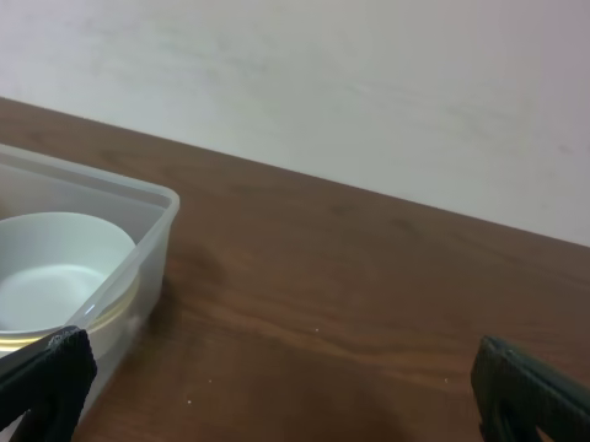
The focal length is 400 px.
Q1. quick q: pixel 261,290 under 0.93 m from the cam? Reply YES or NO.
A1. YES

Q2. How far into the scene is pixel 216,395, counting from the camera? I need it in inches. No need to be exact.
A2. It's 11 in away.

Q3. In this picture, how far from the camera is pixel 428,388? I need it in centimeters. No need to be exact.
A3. Pixel 428,388 sits about 32 cm away.

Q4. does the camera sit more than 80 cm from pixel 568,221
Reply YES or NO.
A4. NO

